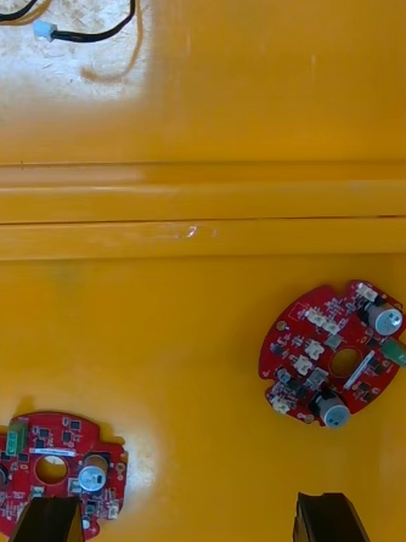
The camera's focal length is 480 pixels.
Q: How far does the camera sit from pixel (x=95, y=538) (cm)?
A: approximately 31.3 cm
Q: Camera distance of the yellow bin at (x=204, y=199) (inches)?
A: approximately 7.7 in
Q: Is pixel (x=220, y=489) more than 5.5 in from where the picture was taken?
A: yes
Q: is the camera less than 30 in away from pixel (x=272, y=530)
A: yes
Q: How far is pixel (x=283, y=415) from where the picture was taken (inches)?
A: approximately 11.6 in
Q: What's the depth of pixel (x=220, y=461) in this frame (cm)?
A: approximately 30.1 cm
